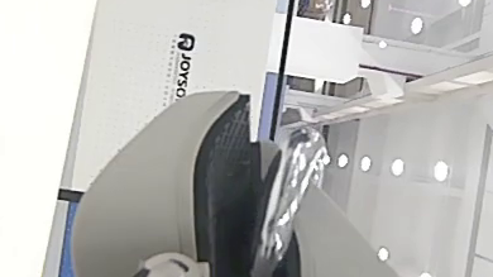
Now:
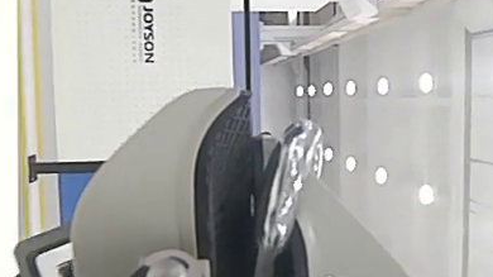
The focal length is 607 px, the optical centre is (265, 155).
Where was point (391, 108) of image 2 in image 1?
[402, 190]
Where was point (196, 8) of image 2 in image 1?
[231, 62]
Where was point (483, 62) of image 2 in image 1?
out of view
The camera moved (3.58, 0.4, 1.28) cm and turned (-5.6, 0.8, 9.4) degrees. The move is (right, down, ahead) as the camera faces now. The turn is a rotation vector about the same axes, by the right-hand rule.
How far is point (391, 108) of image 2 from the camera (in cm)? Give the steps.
Match in image 1: (402, 190)
Lens distortion: small
Without the rotation = (402, 190) rotated by (5.6, -0.8, -9.4) degrees = (392, 109)
Disparity in x = 392 - 391 = 1 px, too small to triangulate
Estimated depth ~ 1029.9 cm
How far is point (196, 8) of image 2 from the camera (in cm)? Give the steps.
Match in image 1: (231, 62)
Lens distortion: small
Without the rotation = (231, 62) rotated by (5.6, -0.8, -9.4) degrees = (202, 8)
Disparity in x = 202 - 196 = 6 px, too small to triangulate
Estimated depth ~ 310.4 cm
